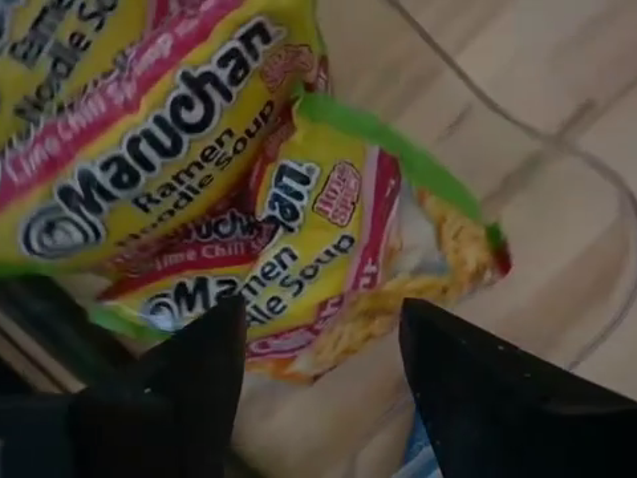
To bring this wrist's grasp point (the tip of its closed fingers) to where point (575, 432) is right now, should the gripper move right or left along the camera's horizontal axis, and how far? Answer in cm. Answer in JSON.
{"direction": "right", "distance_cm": 2.7}

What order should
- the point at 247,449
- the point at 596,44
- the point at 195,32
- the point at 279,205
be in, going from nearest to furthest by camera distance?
the point at 195,32 → the point at 279,205 → the point at 596,44 → the point at 247,449

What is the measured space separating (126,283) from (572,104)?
0.211 meters

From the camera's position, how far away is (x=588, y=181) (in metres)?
0.214

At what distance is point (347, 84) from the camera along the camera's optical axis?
0.204 meters

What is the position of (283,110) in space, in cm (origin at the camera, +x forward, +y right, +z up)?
(13.0, -1.1, 3.9)

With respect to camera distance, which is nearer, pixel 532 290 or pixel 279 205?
pixel 279 205

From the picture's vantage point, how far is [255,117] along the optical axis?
123 mm

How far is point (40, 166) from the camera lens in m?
0.116

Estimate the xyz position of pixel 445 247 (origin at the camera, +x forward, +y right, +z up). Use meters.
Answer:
(0.146, 0.042, -0.003)

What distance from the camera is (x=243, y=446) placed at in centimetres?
22.9

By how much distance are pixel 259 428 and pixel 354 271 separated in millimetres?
138

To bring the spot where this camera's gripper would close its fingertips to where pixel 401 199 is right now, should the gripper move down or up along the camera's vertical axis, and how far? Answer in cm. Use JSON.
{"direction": "up", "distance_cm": 3.2}

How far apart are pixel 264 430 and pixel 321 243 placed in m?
0.142

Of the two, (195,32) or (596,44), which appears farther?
(596,44)

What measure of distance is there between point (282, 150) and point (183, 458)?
0.092 metres

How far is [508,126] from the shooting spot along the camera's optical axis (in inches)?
8.23

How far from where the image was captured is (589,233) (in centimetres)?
21.7

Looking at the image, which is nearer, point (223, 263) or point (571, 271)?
point (223, 263)

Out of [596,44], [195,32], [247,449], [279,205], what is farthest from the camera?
[247,449]

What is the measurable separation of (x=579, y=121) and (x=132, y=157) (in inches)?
7.89

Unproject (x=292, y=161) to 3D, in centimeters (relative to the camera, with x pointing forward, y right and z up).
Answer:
(13.1, -0.8, 2.4)

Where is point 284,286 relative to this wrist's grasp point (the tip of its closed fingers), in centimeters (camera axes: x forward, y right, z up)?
(2.4, -1.4, 0.5)

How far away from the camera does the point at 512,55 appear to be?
20.4 centimetres

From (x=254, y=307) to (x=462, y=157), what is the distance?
13.2 cm

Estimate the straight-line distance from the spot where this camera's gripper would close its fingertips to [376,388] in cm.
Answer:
13.3

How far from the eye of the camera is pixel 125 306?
143 millimetres
